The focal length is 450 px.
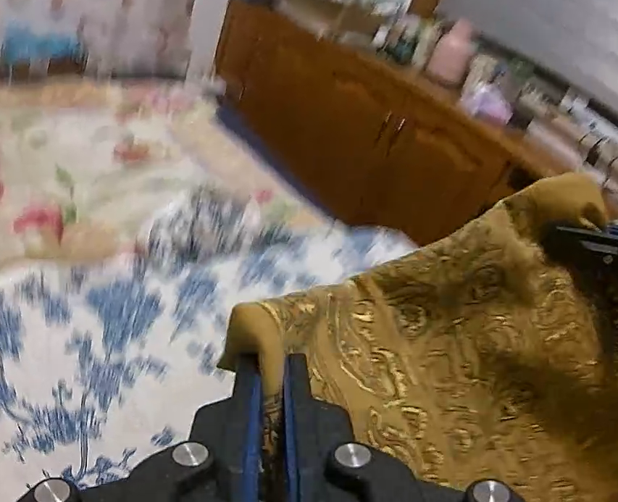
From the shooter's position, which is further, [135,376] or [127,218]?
[127,218]

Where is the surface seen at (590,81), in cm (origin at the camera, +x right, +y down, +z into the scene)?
(99.4, -59.1, 126.7)

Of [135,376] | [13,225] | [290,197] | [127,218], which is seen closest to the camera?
[135,376]

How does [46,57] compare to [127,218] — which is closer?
[127,218]

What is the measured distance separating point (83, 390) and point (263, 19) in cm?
182.3

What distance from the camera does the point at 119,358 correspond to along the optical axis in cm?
23.1

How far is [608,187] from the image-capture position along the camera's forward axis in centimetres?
119.7

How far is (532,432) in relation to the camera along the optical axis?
0.183 meters

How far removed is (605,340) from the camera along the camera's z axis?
18.9 centimetres

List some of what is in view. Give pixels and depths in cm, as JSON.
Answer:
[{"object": "gold brocade cloth", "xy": [466, 353], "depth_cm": 19.7}]

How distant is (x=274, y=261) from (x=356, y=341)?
0.559 ft

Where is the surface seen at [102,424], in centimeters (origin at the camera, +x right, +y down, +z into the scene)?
(-10.3, 8.7, 19.7)

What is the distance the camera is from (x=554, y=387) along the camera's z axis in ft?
0.643

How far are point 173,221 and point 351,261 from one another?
461 millimetres

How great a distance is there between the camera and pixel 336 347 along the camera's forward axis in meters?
0.171

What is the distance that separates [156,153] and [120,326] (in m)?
0.783

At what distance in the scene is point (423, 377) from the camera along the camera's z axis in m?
0.184

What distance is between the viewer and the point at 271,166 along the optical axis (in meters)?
1.076
